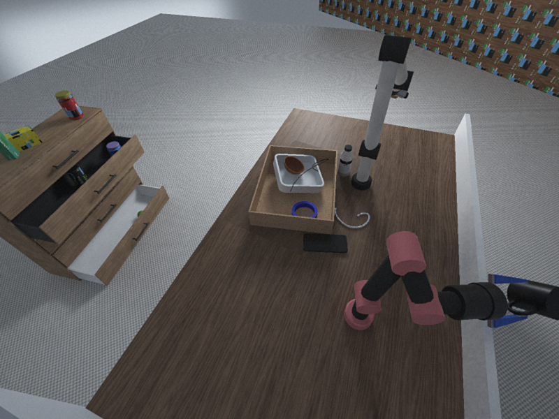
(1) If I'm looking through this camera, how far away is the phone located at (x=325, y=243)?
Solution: 96.1 cm or so.
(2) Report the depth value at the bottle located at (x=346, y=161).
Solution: Approximately 113.8 cm.
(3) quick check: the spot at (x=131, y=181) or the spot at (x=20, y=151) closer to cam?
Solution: It looks like the spot at (x=20, y=151) is nearer.
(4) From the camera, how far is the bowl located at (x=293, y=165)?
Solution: Close to 118.8 cm.
